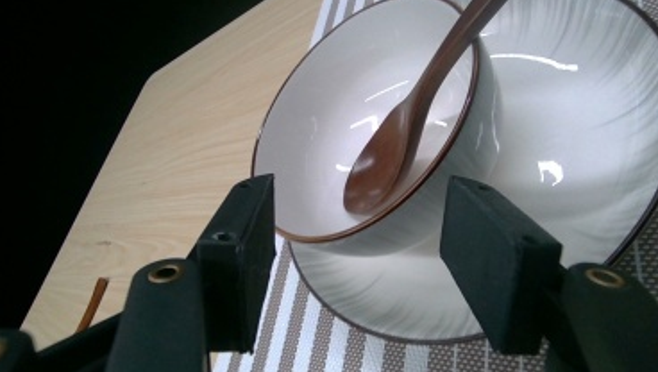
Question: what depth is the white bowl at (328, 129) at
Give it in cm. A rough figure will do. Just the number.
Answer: 20

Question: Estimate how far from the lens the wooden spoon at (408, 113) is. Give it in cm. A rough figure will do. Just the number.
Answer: 16

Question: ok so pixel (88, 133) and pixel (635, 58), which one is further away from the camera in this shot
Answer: pixel (88, 133)

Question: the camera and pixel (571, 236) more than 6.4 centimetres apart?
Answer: Yes.

